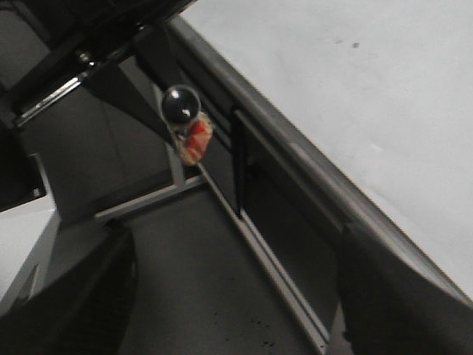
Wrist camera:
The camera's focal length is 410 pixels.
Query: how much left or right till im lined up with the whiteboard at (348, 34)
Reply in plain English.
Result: The lateral move that lines the hand up with the whiteboard at (348, 34) is 10.9 cm right.
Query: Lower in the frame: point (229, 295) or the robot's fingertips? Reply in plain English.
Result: Point (229, 295) is lower in the frame.
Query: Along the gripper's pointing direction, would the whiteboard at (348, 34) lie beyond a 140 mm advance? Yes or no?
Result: yes
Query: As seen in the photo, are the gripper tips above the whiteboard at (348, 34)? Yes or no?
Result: No.
